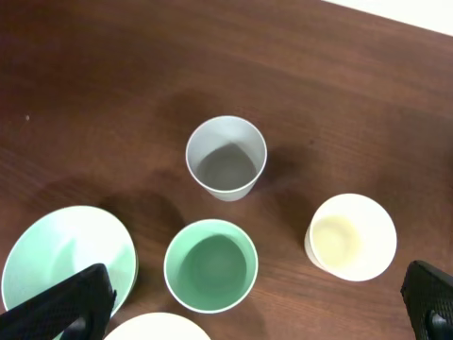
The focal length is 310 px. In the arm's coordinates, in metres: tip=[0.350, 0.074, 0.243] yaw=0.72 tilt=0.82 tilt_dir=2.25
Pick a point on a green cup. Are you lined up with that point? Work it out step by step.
Green cup: at (210, 260)
Spot straight below the gripper: (250, 283)
Gap right in the picture ≈ -0.042 m
Gap up in the picture ≈ 0.023 m
Picture right, in the arm's axes = (cos(yaw), sin(yaw)) = (cos(0.72), sin(0.72)) = (0.752, 0.659)
Picture up, in the arm's axes = (-sin(yaw), cos(yaw)) = (-0.659, 0.752)
Move = gap right · picture right + gap up · picture up = -0.042 · (0.752, 0.659) + 0.023 · (-0.659, 0.752) = (-0.047, -0.010) m
New position = tip + move = (0.350, 0.074) + (-0.047, -0.010) = (0.303, 0.064) m
Length of the move = √((-0.047)² + (-0.010)²) = 0.048 m
Lined up (within 0.02 m)? 0.048 ≥ 0.02, so no
